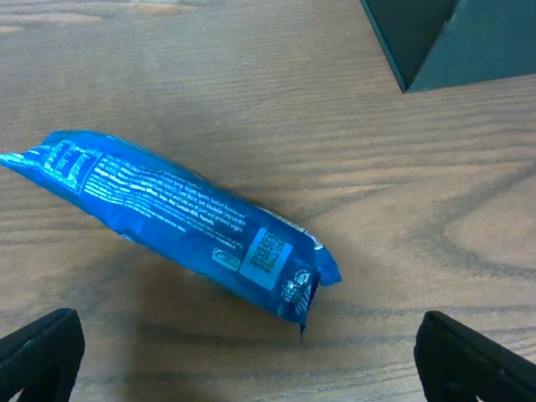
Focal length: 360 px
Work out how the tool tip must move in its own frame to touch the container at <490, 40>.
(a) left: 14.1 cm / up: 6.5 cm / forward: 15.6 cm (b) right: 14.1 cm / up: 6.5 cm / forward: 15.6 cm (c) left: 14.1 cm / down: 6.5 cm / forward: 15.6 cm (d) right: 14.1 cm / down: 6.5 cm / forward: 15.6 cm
(b)
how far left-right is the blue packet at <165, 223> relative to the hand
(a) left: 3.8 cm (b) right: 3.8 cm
(a)
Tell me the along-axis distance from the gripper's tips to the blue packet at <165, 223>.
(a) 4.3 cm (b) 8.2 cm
(b)
